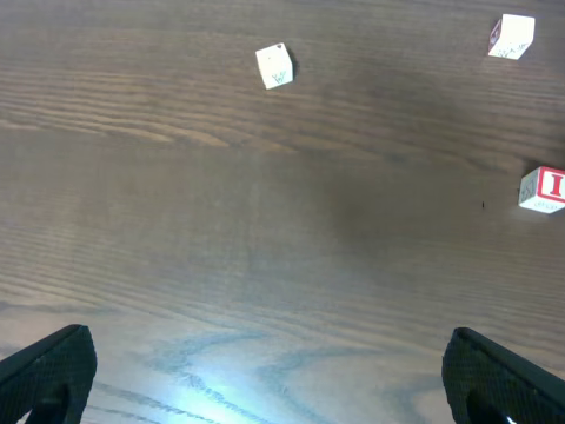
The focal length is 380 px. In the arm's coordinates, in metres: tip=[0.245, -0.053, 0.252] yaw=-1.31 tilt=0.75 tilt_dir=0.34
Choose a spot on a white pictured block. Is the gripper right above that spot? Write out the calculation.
White pictured block: at (274, 60)
Spot straight below the gripper: (283, 332)
Error right in the picture ≈ -0.008 m
Error up in the picture ≈ 0.267 m
Picture right, in the arm's axes = (cos(yaw), sin(yaw)) = (cos(-1.31), sin(-1.31)) = (0.258, -0.966)
Picture up, in the arm's axes = (-sin(yaw), cos(yaw)) = (0.966, 0.258)
Move = error right × picture right + error up × picture up = -0.008 × (0.258, -0.966) + 0.267 × (0.966, 0.258) = (0.256, 0.077) m
Goal = tip + move = (0.245, -0.053) + (0.256, 0.077) = (0.501, 0.024) m
Distance to move = √(0.256² + 0.077²) = 0.267 m
Lined up (within 0.02 m)? 0.267 ≥ 0.02, so no
